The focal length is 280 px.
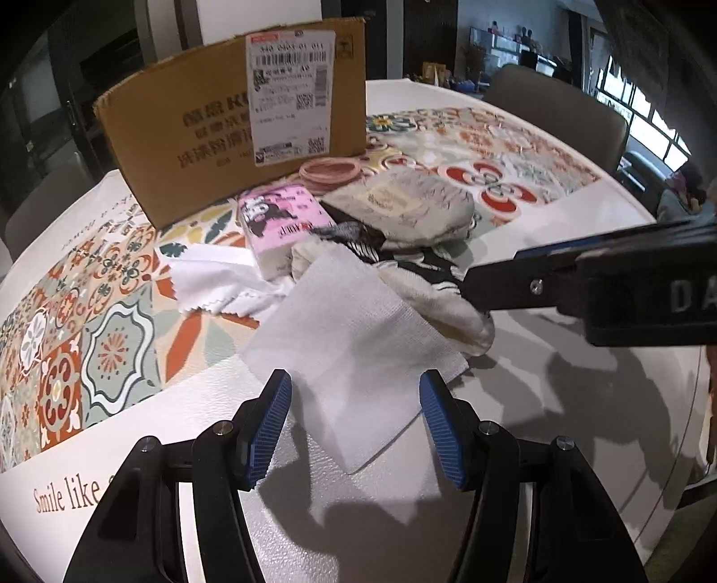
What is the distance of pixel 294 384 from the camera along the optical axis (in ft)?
0.414

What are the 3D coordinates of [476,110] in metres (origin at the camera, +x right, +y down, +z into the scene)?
(0.235, -0.377, 0.398)

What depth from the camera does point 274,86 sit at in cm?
16.1

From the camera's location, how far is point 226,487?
0.052 m

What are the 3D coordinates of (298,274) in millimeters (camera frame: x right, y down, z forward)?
(-30, -16, 145)

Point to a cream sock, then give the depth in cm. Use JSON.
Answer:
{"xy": [448, 309], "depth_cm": 10.4}

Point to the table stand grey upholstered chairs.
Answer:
(559, 103)

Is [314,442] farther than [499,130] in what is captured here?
No

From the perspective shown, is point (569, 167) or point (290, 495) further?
point (569, 167)

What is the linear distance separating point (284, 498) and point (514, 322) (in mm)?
154

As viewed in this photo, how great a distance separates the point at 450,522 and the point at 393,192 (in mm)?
192

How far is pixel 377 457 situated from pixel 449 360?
0.054m

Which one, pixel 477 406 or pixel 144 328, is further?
pixel 144 328

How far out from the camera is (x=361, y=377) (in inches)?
4.65

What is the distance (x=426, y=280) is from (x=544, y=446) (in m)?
0.077

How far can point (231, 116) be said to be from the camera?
0.166 m

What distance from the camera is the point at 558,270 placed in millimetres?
62

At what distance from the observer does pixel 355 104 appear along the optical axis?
0.206 meters

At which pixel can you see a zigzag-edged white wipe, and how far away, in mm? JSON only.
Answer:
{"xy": [215, 282], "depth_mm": 151}

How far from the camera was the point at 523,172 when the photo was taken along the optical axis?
0.250 m

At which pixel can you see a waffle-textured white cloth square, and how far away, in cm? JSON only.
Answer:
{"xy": [353, 358], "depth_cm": 11.6}
